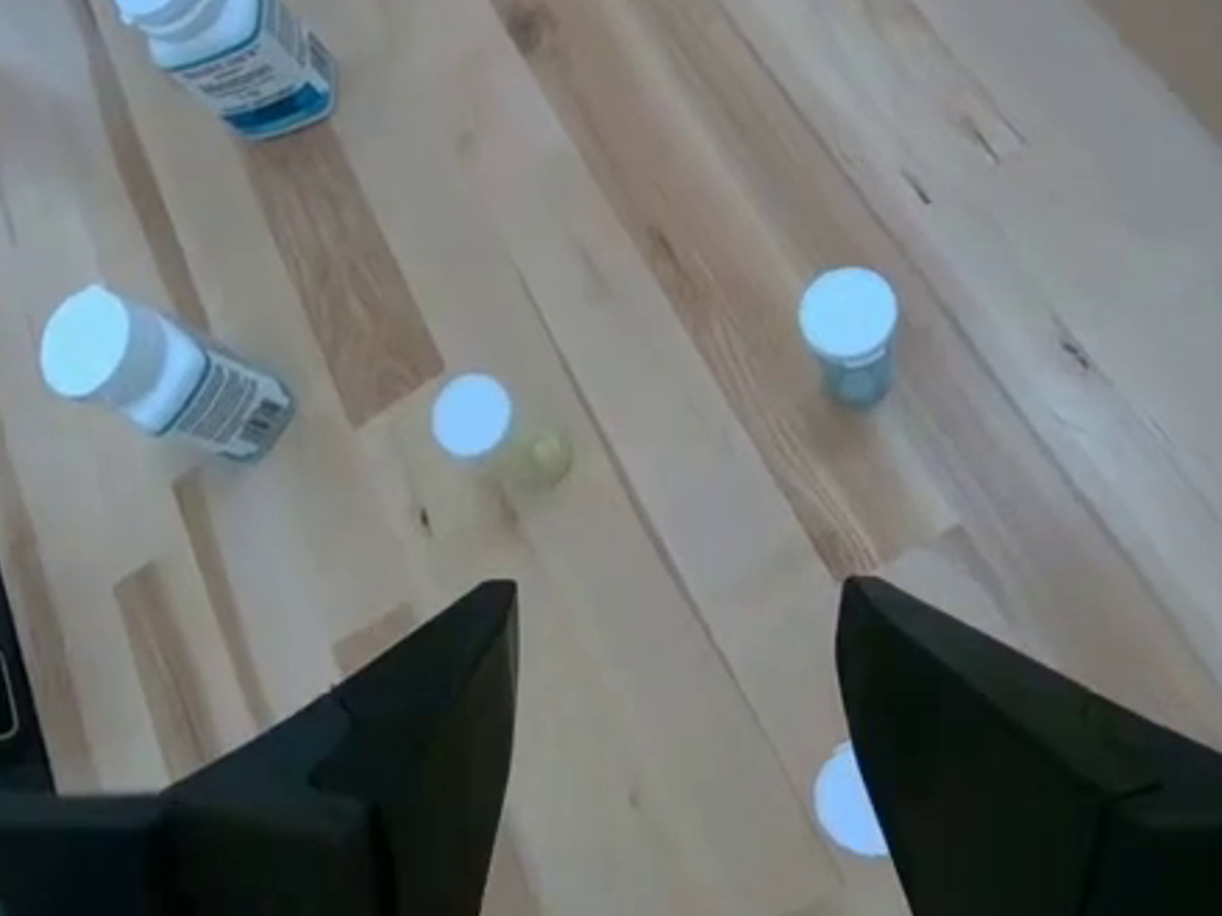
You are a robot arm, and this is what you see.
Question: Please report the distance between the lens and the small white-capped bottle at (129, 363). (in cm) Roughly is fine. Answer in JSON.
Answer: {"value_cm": 31}

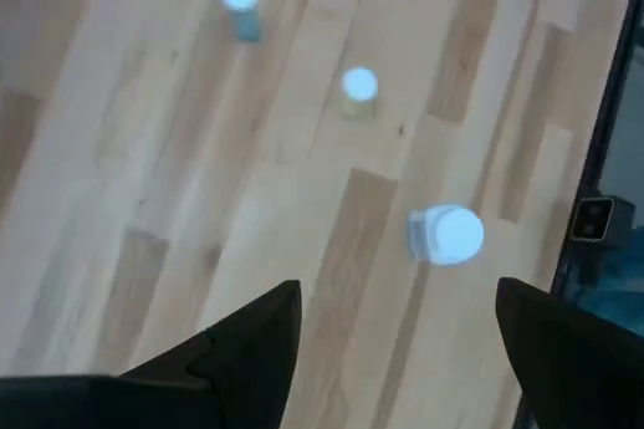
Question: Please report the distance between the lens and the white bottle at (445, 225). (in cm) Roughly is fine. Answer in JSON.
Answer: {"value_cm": 31}

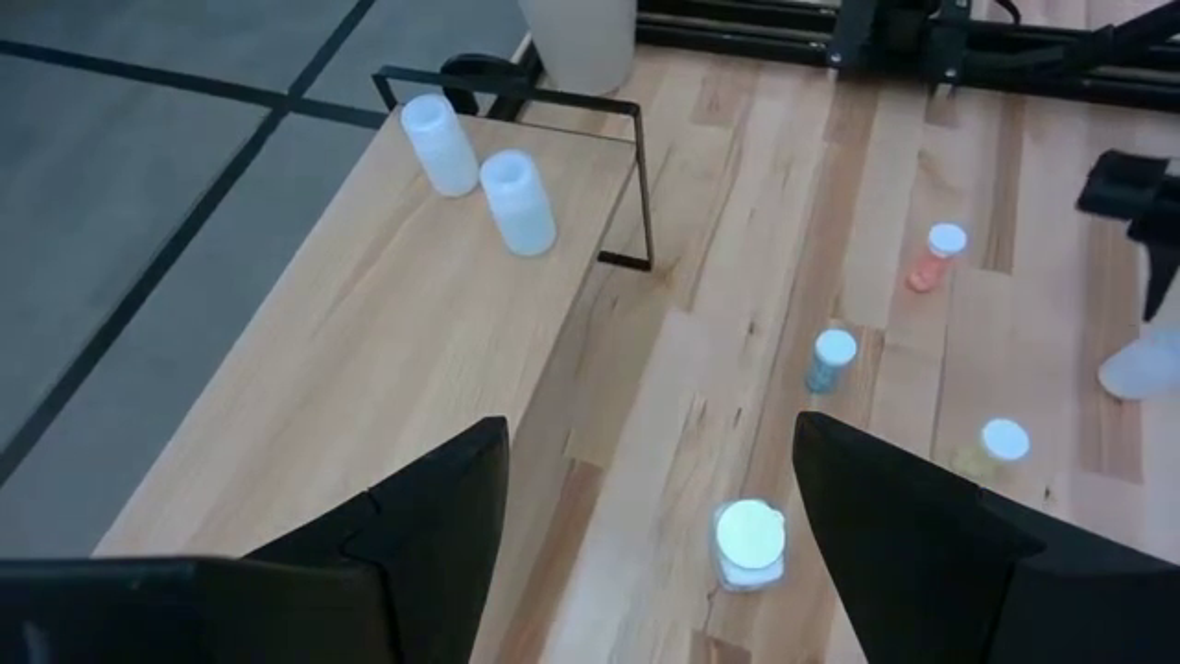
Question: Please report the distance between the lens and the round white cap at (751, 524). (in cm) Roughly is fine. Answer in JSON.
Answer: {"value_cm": 35}

